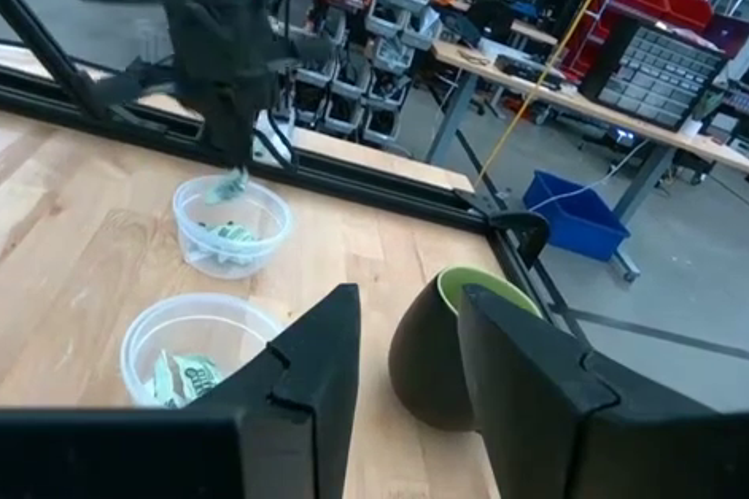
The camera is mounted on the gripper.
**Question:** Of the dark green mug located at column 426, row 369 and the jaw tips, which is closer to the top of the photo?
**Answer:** the jaw tips

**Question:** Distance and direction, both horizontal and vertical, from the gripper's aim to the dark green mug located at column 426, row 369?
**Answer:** 3.7cm to the right, 17.1cm down

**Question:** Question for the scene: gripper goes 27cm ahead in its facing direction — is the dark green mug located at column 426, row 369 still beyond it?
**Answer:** no

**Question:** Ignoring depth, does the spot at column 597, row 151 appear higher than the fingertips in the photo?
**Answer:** yes

